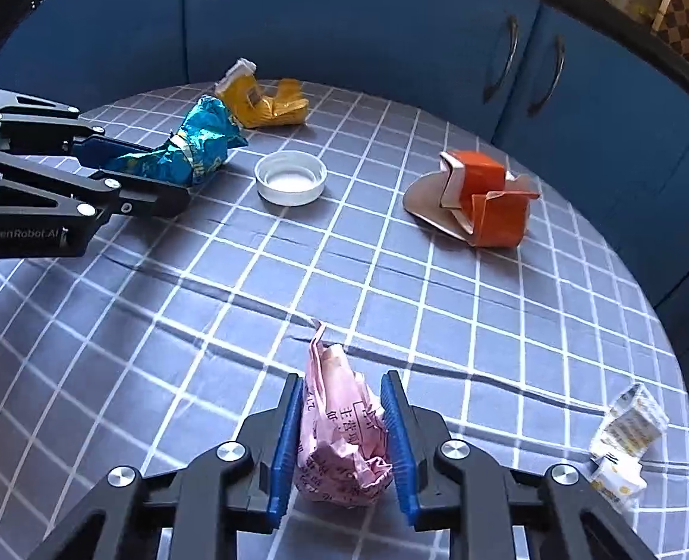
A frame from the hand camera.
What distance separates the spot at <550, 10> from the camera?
about 268 mm
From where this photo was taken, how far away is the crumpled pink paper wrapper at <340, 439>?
about 89 mm
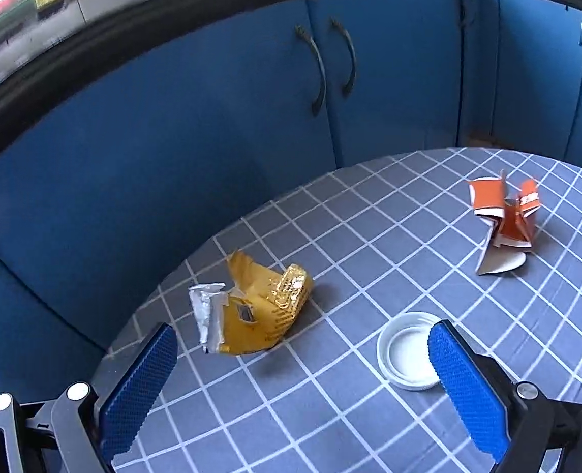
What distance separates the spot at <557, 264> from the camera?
about 153 mm
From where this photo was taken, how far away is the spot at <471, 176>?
about 225 mm
